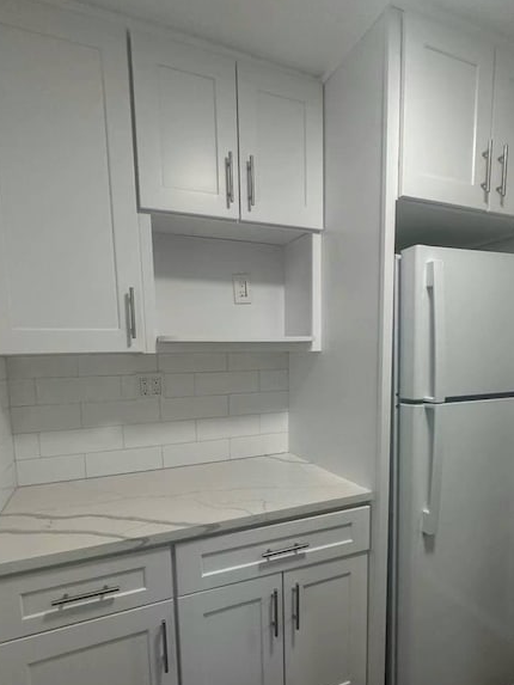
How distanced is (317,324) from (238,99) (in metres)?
0.83

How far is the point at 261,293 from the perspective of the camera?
190 centimetres

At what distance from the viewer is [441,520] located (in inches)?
50.2

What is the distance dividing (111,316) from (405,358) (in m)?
0.98

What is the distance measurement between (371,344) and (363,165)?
600 mm

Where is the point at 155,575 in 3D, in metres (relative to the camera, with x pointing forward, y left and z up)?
(1.06, 0.29, -0.67)

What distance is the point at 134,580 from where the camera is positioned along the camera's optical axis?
1.04m

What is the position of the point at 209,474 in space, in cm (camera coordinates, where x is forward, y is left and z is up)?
(162, 19, -57)

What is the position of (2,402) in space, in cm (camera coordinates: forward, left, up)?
(144, 90, -23)

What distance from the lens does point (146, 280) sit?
1.43m

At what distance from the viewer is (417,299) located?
128 centimetres

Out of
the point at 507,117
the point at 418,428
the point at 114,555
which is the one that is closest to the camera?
the point at 114,555

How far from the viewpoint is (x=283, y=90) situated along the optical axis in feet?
5.39

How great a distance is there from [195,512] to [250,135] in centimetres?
132

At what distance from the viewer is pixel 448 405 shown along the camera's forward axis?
1282mm

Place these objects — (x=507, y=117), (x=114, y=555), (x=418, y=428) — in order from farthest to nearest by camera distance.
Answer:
(x=507, y=117) > (x=418, y=428) > (x=114, y=555)

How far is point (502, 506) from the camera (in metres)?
1.38

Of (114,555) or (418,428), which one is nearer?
(114,555)

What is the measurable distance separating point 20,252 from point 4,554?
86 centimetres

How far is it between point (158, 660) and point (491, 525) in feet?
4.02

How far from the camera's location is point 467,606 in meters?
1.30

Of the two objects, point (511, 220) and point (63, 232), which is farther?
point (511, 220)
